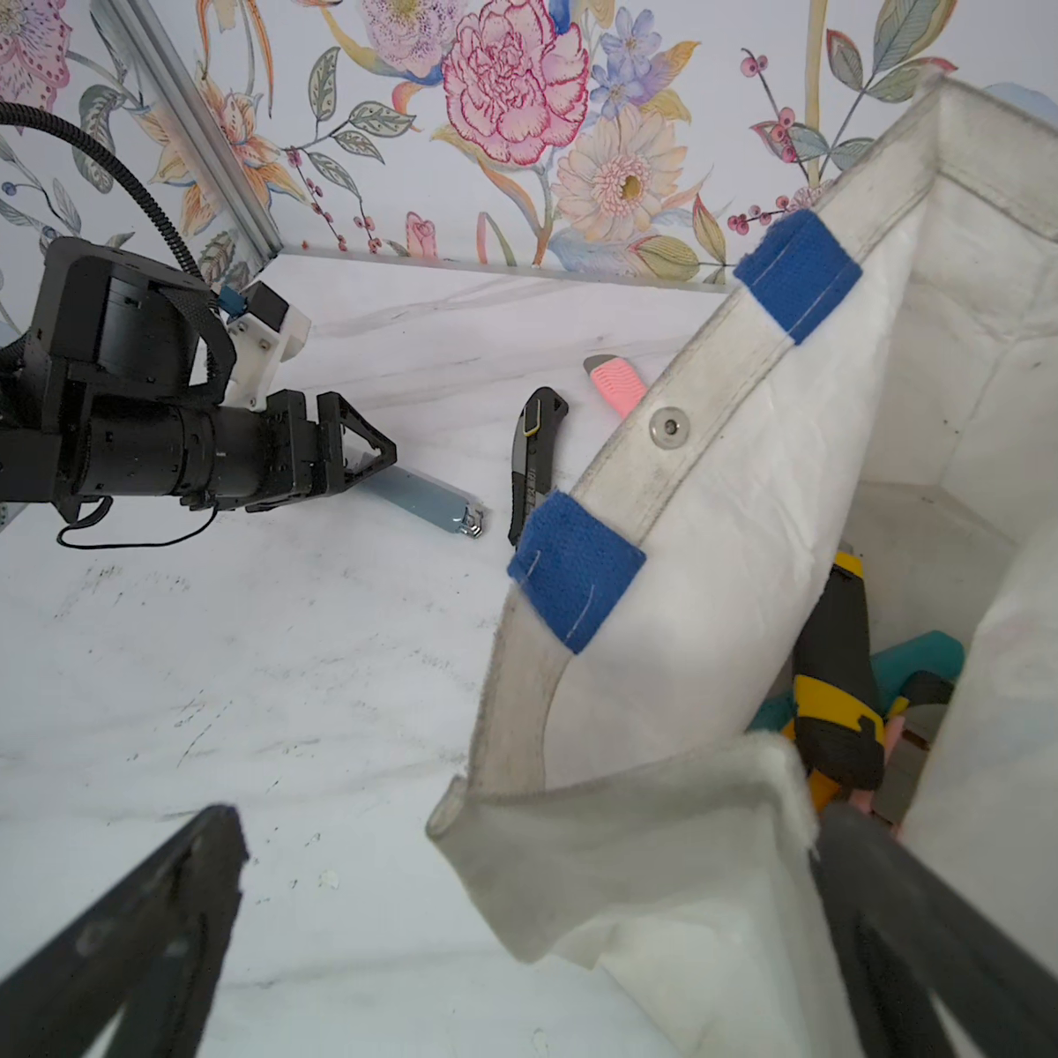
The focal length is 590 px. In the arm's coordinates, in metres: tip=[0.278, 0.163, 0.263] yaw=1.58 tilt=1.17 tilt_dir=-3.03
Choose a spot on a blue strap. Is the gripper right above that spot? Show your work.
Blue strap: pixel (577, 563)
Where the gripper would land: (645, 972)
Gap right in the picture: about 0.004 m
Gap up in the picture: about 0.082 m
Picture right, in the arm's axes = (cos(yaw), sin(yaw)) = (cos(1.58), sin(1.58)) = (-0.009, 1.000)
Picture up, in the arm's axes = (-sin(yaw), cos(yaw)) = (-1.000, -0.009)
Move = gap right * picture right + gap up * picture up = 0.004 * (-0.009, 1.000) + 0.082 * (-1.000, -0.009) = (-0.082, 0.003) m
Target = tip + move = (0.278, 0.163) + (-0.082, 0.003) = (0.196, 0.166) m
Distance to move = sqrt((-0.082)^2 + 0.003^2) = 0.082 m
Lined up (within 0.02 m)? 0.082 >= 0.02, so no
